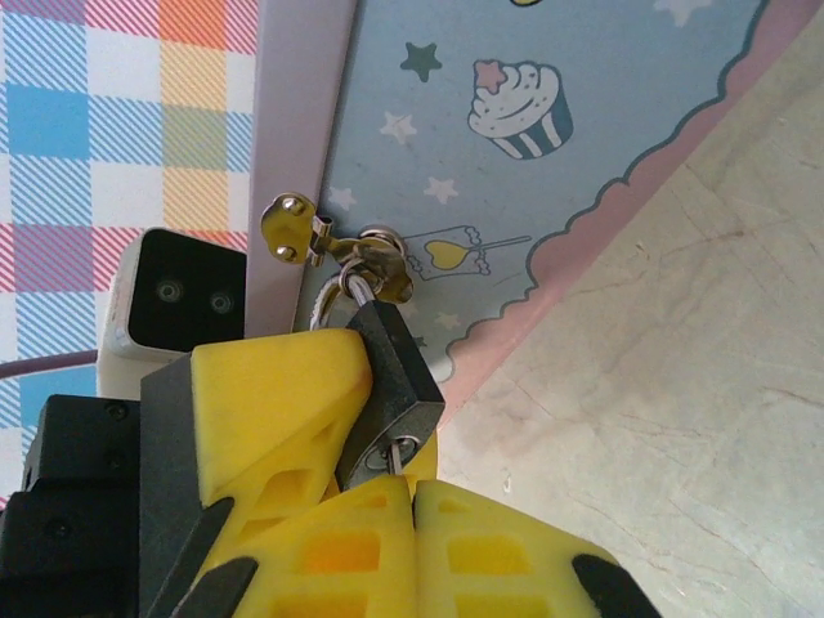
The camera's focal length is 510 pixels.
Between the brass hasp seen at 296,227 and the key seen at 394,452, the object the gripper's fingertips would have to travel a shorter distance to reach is the key.
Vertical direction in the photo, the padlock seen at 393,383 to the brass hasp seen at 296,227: up.
